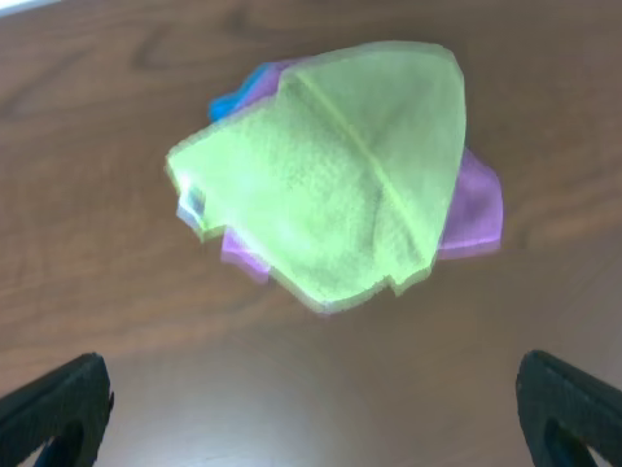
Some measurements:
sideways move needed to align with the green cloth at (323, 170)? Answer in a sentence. Measured left/right from the fingertips, the green cloth sits 1.0 centimeters right.
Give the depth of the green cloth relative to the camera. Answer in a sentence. Measured from the camera, the green cloth is 28.3 centimeters away.
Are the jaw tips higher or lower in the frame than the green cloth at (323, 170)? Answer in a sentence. In the frame, the jaw tips appear lower than the green cloth at (323, 170).
